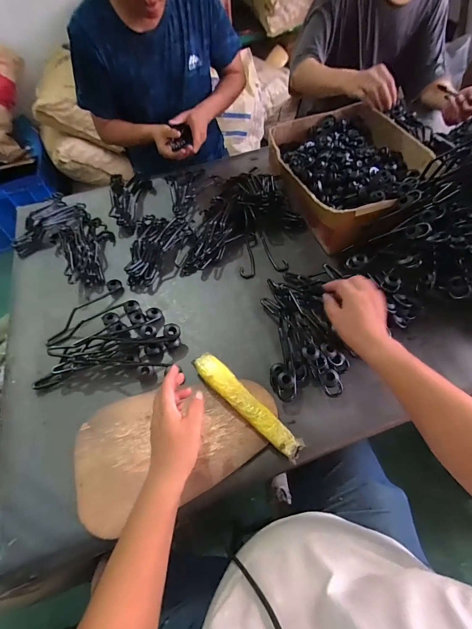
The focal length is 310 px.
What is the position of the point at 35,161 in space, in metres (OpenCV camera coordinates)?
(-1.062, -0.815, 1.666)

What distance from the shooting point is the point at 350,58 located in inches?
39.18

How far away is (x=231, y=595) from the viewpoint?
352mm

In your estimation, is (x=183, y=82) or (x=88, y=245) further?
(x=183, y=82)

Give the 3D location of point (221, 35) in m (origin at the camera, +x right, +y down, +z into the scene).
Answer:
(-0.041, -0.806, 0.905)

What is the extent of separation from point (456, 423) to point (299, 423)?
0.266 meters

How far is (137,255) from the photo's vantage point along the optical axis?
758mm

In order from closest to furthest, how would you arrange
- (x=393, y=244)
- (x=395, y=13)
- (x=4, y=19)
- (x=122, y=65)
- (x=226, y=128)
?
(x=393, y=244) < (x=122, y=65) < (x=395, y=13) < (x=226, y=128) < (x=4, y=19)

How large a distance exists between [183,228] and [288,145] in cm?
40.4

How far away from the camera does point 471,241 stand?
58.1cm

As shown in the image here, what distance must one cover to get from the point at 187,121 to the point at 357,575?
3.423 ft

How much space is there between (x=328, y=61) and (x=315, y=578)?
132.4 cm

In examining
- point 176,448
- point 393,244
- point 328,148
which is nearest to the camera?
point 176,448

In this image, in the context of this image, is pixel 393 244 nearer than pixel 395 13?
Yes

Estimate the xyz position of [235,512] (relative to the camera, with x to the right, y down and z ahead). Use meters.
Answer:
(-0.002, 0.718, 1.141)

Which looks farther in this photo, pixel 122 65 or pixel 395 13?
pixel 395 13

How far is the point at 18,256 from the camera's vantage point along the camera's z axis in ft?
2.688

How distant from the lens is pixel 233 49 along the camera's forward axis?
0.937 metres

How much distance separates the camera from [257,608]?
1.051ft

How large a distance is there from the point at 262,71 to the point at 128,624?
2.244m

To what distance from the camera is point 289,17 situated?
4.667 feet

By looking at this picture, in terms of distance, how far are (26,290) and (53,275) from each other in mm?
67

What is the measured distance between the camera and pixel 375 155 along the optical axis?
2.634 ft
